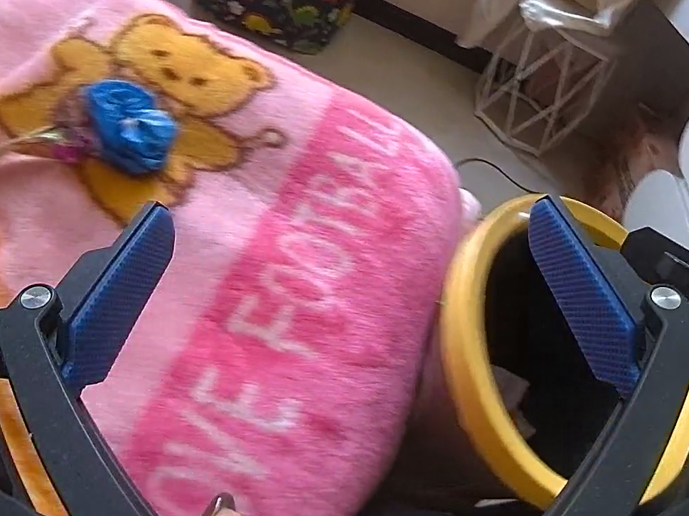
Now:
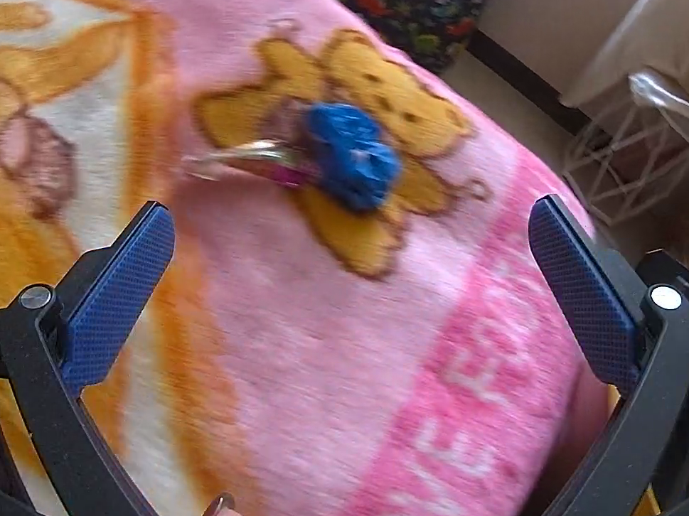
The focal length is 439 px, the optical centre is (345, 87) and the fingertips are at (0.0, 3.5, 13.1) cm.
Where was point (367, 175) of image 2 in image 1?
[135, 139]
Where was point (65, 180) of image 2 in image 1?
out of view
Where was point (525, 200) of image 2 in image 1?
[334, 140]
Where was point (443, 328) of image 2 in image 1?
[223, 277]
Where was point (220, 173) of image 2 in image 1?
[13, 160]
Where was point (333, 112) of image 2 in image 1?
[96, 89]
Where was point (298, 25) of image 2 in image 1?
[94, 21]
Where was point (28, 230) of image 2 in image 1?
out of view
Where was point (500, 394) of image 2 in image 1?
[299, 342]
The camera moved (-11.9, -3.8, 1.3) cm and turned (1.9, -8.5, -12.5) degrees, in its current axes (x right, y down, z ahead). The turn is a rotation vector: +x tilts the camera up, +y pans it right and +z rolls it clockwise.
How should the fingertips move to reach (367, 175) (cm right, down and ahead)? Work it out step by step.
Same point in image 1: (135, 139)
Lens distortion: too large to triangulate
Estimated depth ~ 27.2 cm
Right of the camera = (x - centre x) * depth / focal length = (367 - 345) * 27.2 / 439 = 1.4 cm
Down from the camera = (y - centre y) * depth / focal length = (175 - 87) * 27.2 / 439 = 5.5 cm
Offset = (right, down, depth) - fingertips = (1.4, 5.5, 27.2) - (0.0, 3.5, 13.1) = (1.4, 2.0, 14.1) cm
Between the fingers? no
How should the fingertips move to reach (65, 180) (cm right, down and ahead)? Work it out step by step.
Same point in image 1: out of view, so can't triangulate
Estimated depth ~ 19.0 cm
Right of the camera ~ -14.6 cm
Down from the camera ~ 4.8 cm
Offset = (right, down, depth) - fingertips = (-14.6, 4.8, 19.0) - (0.0, 3.5, 13.1) = (-14.6, 1.3, 5.9) cm
Between the fingers? no
